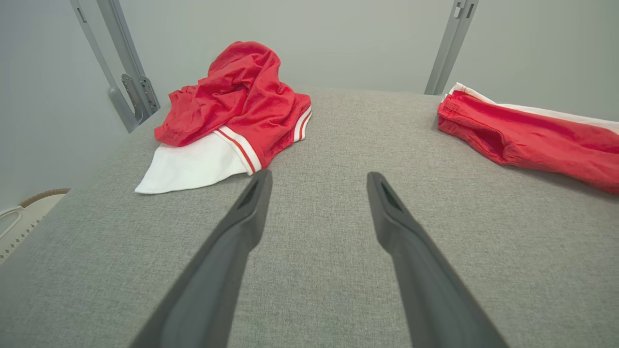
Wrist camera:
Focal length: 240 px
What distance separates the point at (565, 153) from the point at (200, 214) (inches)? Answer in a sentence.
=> distance from the point at (565, 153) to the point at (200, 214) is roughly 16 inches
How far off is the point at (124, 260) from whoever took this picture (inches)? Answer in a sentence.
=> The camera is separated from the point at (124, 260) by 7 inches.
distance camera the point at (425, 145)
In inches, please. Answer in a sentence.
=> From where the picture was taken, the point at (425, 145) is about 12 inches away.
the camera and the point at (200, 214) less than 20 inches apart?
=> yes
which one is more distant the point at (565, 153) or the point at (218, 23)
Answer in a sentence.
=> Comparing the point at (565, 153) with the point at (218, 23), the object at greater depth is the point at (218, 23).
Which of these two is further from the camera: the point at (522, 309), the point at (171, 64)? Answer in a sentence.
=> Depth comparison of the point at (522, 309) and the point at (171, 64): the farther is the point at (171, 64).
